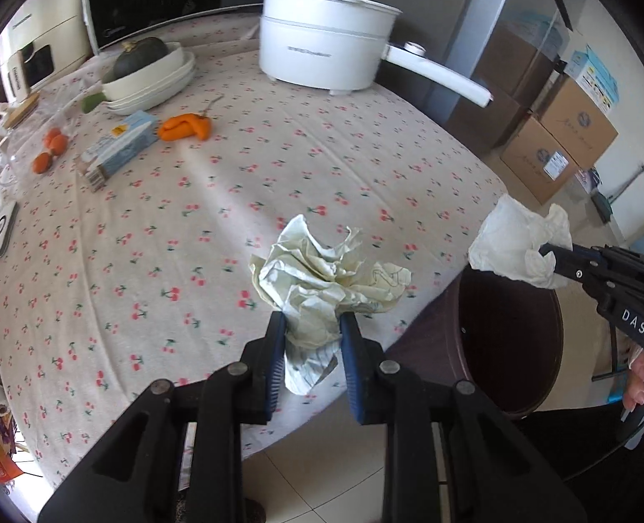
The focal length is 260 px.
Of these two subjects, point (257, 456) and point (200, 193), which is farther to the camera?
point (257, 456)

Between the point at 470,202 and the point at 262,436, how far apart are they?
34.3 cm

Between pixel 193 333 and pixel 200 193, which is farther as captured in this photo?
pixel 200 193

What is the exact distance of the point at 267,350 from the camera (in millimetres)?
88

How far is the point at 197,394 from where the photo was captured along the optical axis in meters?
0.069

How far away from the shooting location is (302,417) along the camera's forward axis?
0.632 feet

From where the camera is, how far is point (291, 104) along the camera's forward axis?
31.6 cm

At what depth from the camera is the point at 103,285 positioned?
16.9cm

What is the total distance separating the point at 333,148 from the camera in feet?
0.905

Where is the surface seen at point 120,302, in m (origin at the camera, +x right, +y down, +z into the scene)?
(-0.173, 0.037, 0.168)

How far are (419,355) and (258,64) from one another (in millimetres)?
584

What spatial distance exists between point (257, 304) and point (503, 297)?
0.426 metres

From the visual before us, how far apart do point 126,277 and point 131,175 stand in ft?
0.433

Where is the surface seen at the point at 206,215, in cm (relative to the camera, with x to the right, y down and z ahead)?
(-10.8, -4.3, 22.0)

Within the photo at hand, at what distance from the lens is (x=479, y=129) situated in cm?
60.1

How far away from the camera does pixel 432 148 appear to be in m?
0.320

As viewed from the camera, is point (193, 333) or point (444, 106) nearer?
point (193, 333)

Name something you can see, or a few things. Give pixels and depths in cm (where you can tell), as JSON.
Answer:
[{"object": "tissue", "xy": [519, 244]}, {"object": "crumpled yellowish paper", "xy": [323, 277], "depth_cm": 12.1}, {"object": "bin", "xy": [545, 327]}, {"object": "blue box", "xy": [119, 148], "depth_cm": 20.6}, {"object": "long handle", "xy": [441, 73], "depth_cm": 30.6}, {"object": "orange pepper", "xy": [186, 127], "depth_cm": 23.5}]
